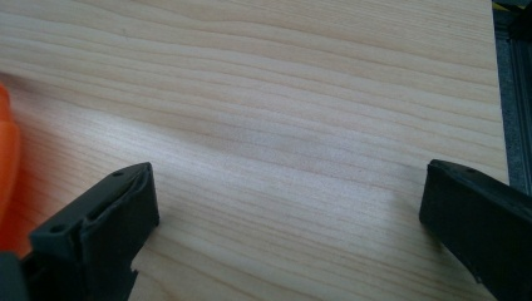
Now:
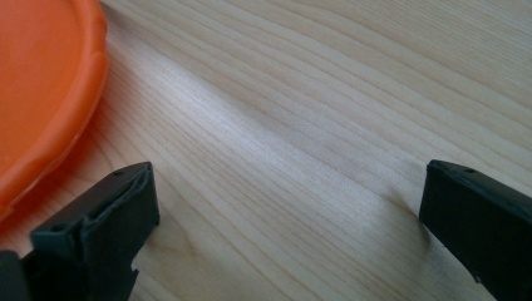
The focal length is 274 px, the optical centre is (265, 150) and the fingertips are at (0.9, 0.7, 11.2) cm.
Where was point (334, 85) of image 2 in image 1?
[266, 89]
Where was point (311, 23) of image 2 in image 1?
[227, 36]
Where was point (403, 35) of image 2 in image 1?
[315, 26]
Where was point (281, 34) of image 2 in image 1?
[201, 54]
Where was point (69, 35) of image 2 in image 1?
out of view
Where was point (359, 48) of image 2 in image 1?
[279, 48]
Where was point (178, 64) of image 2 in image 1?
[105, 113]
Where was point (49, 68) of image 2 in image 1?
out of view
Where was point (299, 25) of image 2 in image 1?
[216, 42]
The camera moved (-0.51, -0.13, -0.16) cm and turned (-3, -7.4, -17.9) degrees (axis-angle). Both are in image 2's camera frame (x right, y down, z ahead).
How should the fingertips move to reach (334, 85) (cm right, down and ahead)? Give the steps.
Match in image 1: (266, 89)
Lens distortion: small
Without the rotation = (266, 89) rotated by (3, 7.4, 17.9) degrees = (323, 82)
Parallax in x = 323 − 334 = -11 px
Pixels from centre = 323 − 265 = 58 px
Depth = (focal length × move right − pixels from centre × move ahead) ÷ parallax = (274 × (-0.51) − 58 × (-0.16)) ÷ (-11) = (-139.74 − (-9.28)) ÷ (-11) = -130.46 ÷ (-11) = 11.9 cm
Right of the camera = (x − centre x) × depth ÷ focal length = (334 − 265) × 11.9 ÷ 274 = 3.0 cm
Down from the camera = (y − centre y) × depth ÷ focal length = (85 − 150) × 11.9 ÷ 274 = -2.8 cm
Offset = (right, down, depth) − fingertips = (3.0, -2.8, 11.9) − (0.9, 0.7, 11.2) = (2.1, -3.5, 0.7) cm
Between the fingers? no
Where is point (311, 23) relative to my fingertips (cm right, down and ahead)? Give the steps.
Match in image 1: (227, 36)
Lens distortion: small
Without the rotation = (227, 36) rotated by (3, 7.4, 17.9) degrees = (301, 18)
Parallax in x = 301 − 311 = -10 px
Pixels from centre = 301 − 265 = 36 px
Depth = (focal length × move right − pixels from centre × move ahead) ÷ parallax = (274 × (-0.51) − 36 × (-0.16)) ÷ (-10) = (-139.74 − (-5.76)) ÷ (-10) = -133.98 ÷ (-10) = 13.4 cm
Right of the camera = (x − centre x) × depth ÷ focal length = (311 − 265) × 13.4 ÷ 274 = 2.2 cm
Down from the camera = (y − centre y) × depth ÷ focal length = (23 − 150) × 13.4 ÷ 274 = -6.2 cm
Offset = (right, down, depth) − fingertips = (2.2, -6.2, 13.4) − (0.9, 0.7, 11.2) = (1.3, -6.9, 2.2) cm
Between the fingers? no
